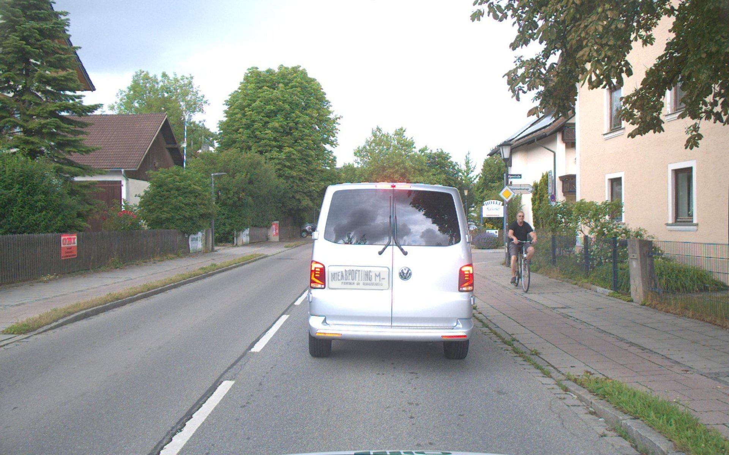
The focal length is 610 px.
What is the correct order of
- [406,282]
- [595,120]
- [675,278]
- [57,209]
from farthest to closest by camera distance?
[595,120]
[57,209]
[675,278]
[406,282]

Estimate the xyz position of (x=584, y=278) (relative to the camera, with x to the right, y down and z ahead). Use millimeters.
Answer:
(5031, 1215, 14391)

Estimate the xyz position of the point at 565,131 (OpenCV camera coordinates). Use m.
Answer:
(12.34, -5.58, 38.78)

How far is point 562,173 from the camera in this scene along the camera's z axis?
129 feet

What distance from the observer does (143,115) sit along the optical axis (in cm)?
4484

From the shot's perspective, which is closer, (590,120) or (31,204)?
(31,204)

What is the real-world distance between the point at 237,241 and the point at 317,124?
18303 millimetres

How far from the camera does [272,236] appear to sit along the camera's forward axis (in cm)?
4835

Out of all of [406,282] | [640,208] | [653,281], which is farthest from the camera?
[640,208]

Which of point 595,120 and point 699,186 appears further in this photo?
point 595,120

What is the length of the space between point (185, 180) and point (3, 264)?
1359 centimetres

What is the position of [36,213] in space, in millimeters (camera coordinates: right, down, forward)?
(-8317, -240, 15272)

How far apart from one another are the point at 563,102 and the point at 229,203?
3154 centimetres

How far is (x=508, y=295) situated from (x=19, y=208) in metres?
11.7

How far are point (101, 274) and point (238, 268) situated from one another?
16.9ft

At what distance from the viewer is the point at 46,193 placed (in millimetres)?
15444

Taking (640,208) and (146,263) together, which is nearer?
(640,208)

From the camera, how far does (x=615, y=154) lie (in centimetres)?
1950

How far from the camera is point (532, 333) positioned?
8.71 metres

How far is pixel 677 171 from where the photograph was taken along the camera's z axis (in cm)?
1630

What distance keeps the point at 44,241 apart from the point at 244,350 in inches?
380

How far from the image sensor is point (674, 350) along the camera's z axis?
23.4ft

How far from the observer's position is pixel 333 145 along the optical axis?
5605 centimetres
